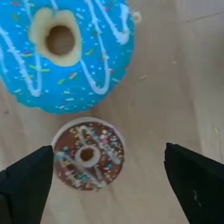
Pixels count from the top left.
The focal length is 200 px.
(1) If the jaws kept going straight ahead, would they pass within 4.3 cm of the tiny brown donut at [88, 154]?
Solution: Yes.
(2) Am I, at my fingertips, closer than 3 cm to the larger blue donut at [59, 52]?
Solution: No.
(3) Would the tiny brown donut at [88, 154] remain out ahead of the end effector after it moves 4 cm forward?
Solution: No.
